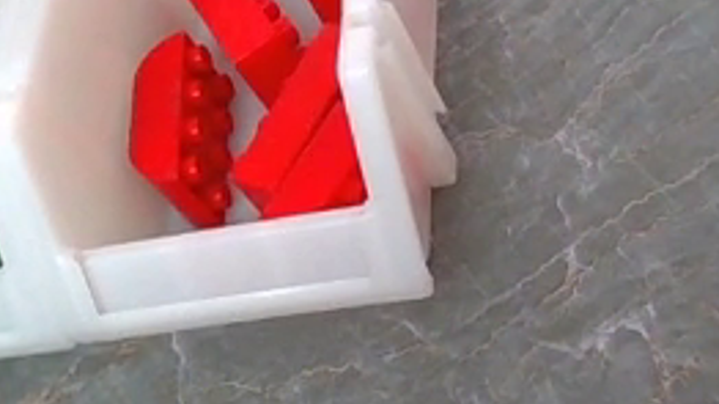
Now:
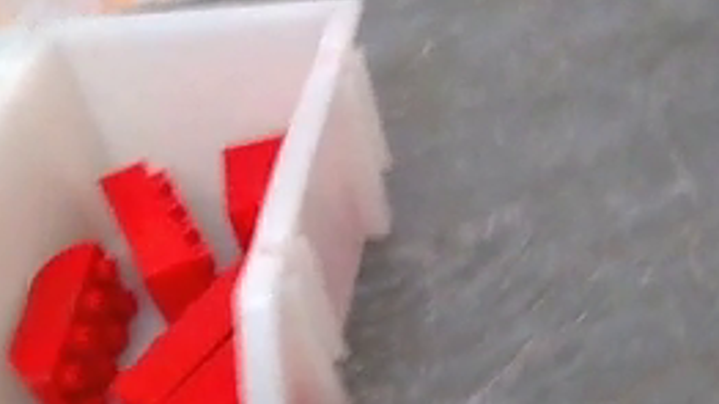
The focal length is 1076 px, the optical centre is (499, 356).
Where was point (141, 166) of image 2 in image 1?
out of view
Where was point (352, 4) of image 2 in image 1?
out of view
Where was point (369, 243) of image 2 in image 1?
out of view
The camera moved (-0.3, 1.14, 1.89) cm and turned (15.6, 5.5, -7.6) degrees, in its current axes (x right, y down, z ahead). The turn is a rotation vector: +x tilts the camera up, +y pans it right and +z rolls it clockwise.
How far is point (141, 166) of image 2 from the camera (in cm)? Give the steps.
In image 1: out of view, so can't triangulate
Depth ~ 37.9 cm
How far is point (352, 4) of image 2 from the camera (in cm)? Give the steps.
In image 1: out of view, so can't triangulate
Depth ~ 35.4 cm
